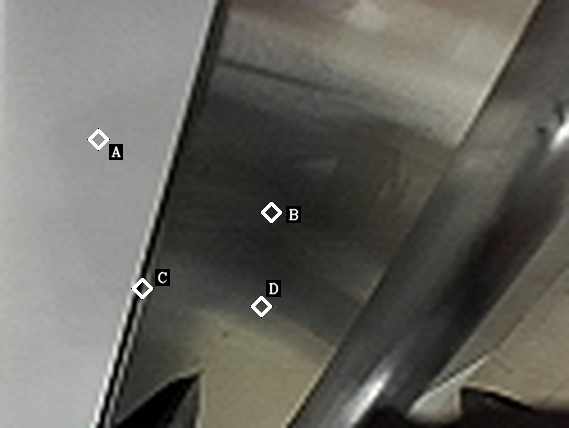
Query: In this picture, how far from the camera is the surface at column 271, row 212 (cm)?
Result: The camera sees the surface at column 271, row 212 at a depth of 14.9 cm.
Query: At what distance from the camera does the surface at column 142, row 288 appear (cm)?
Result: The picture puts the surface at column 142, row 288 at a depth of 12.7 cm.
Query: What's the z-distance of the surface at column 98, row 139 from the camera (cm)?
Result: The camera sees the surface at column 98, row 139 at a depth of 10.0 cm.
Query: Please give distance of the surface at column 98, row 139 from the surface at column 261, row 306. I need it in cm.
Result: Measured in 3D, the distance from the surface at column 98, row 139 to the surface at column 261, row 306 is 10.7 cm.
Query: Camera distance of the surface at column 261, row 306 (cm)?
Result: Seen from the camera, the surface at column 261, row 306 lies at a depth of 18.1 cm.
